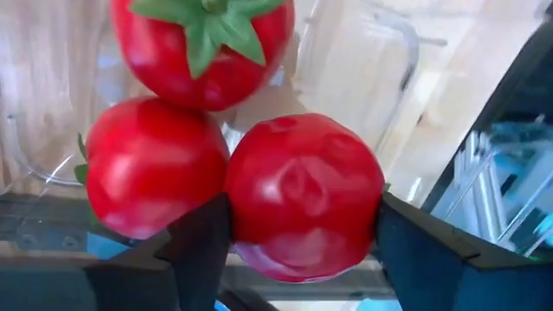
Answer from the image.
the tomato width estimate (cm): 5.3
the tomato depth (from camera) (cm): 8.5
